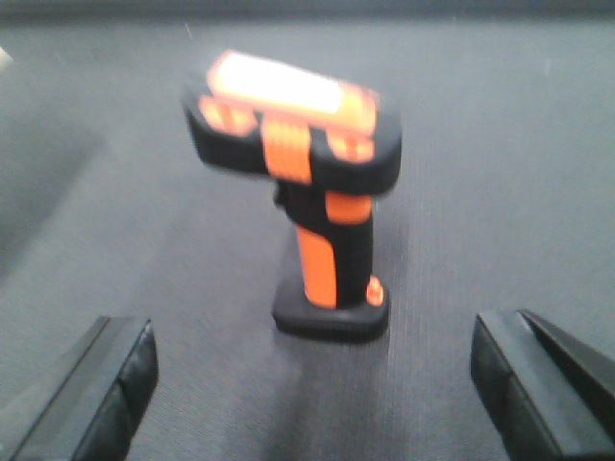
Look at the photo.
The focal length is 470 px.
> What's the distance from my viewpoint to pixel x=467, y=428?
Around 11 inches
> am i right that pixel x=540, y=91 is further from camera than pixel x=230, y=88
Yes
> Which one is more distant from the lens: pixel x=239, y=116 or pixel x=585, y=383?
Pixel x=239, y=116
